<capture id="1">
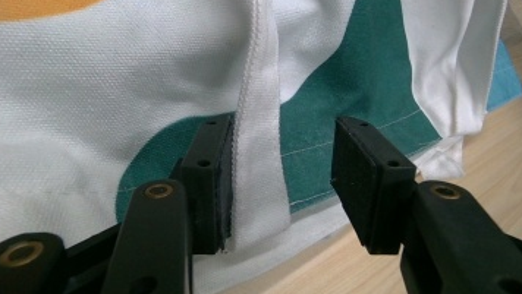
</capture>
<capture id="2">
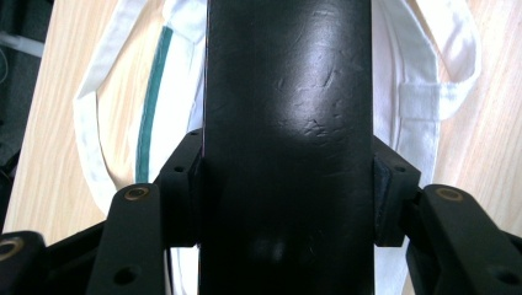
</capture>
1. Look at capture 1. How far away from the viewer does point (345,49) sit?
approx. 6.7 in
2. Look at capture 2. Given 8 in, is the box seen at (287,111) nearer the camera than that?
yes
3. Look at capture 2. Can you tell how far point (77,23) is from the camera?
approx. 13.3 in
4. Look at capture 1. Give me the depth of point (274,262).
approx. 6.1 in
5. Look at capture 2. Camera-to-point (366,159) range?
approx. 3.3 in
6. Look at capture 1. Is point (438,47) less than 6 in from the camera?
no
